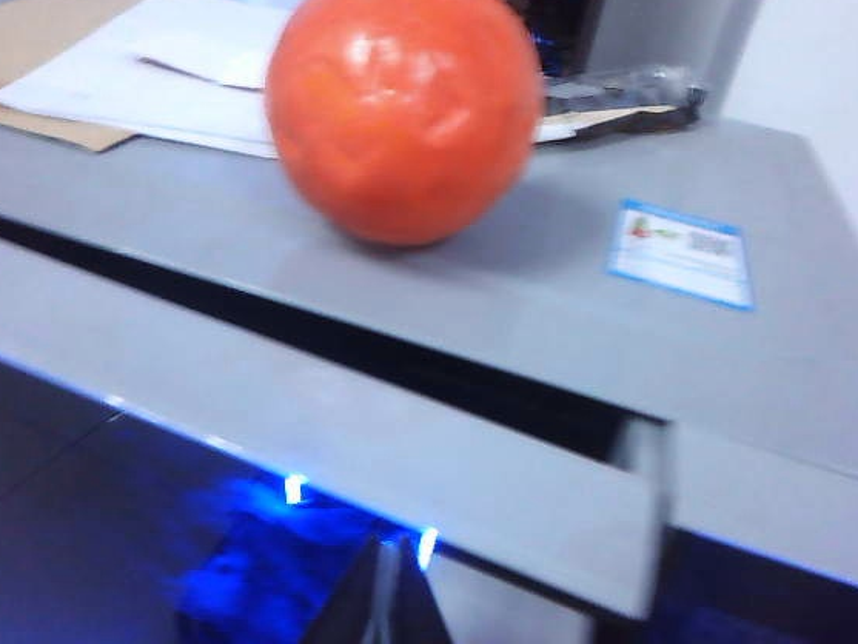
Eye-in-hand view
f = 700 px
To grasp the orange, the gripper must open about 72 mm.
